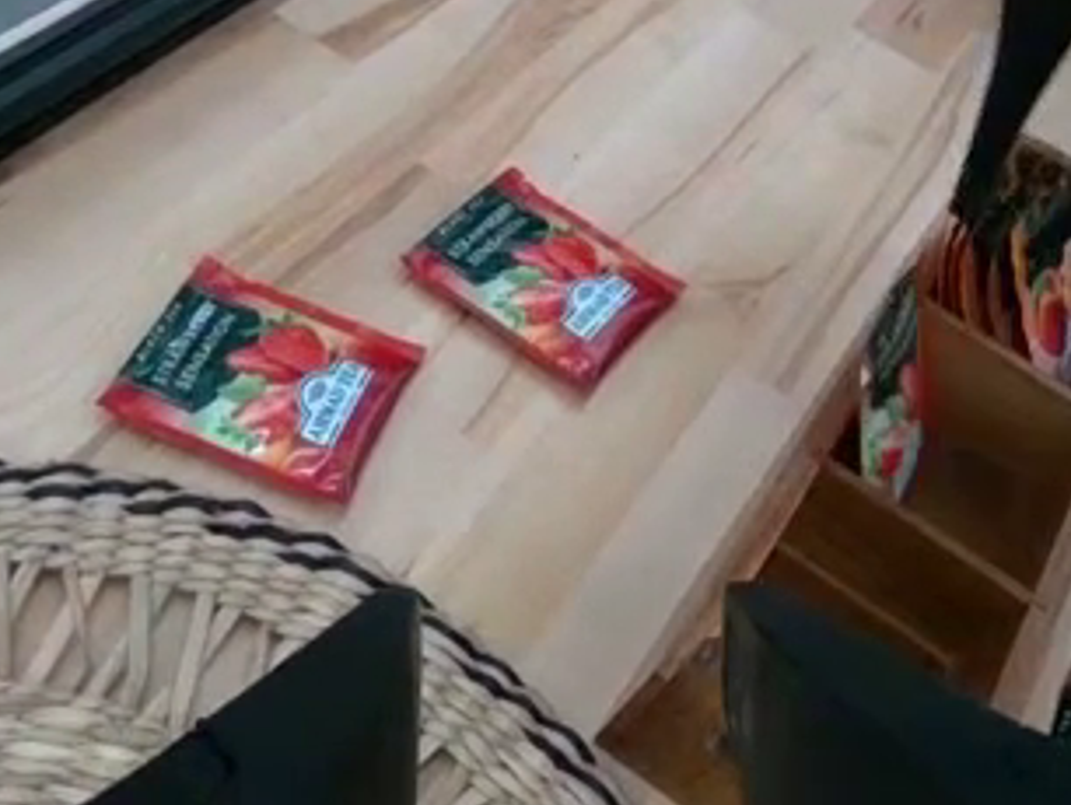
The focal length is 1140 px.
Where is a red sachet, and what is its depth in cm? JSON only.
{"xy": [264, 383], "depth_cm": 32.8}
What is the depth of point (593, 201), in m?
0.406
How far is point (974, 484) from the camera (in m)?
0.359
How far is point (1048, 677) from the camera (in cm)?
33.2
